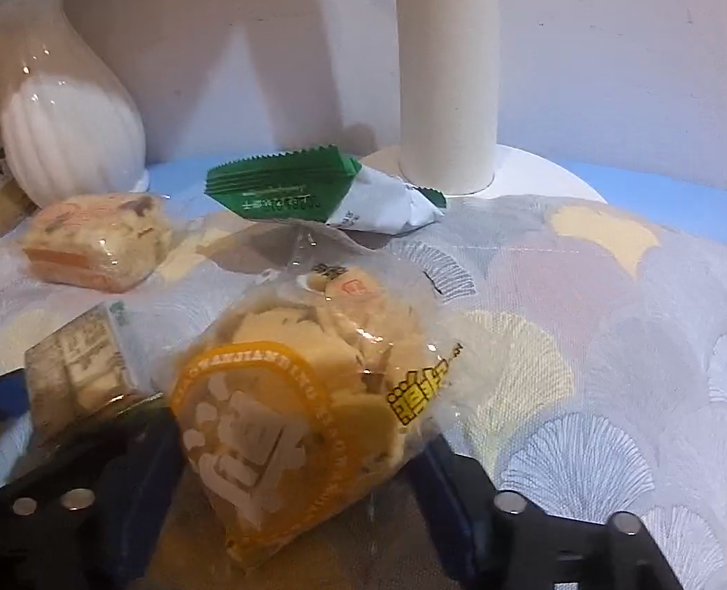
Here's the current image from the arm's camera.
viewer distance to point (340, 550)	10.1 centimeters
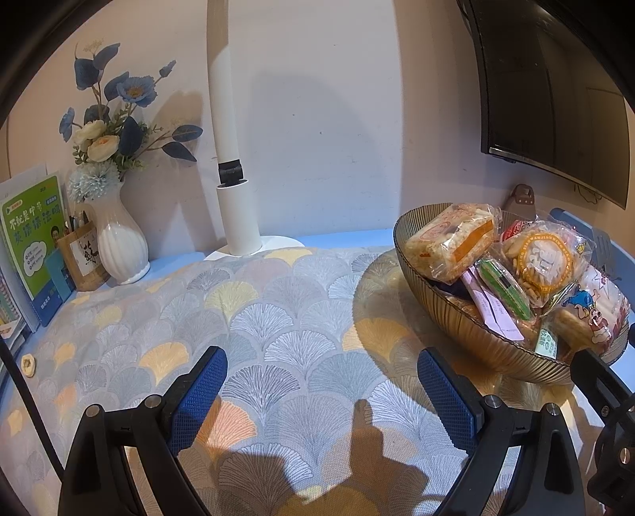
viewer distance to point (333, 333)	20.7 centimeters
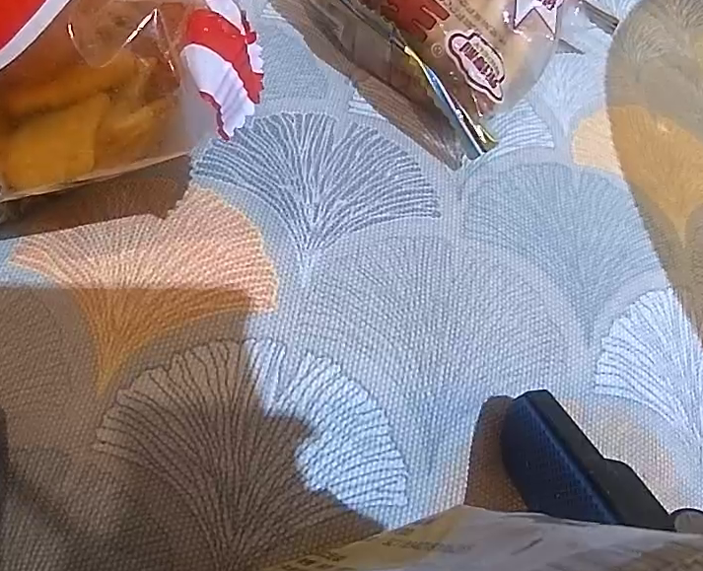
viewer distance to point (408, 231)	13.7 centimeters
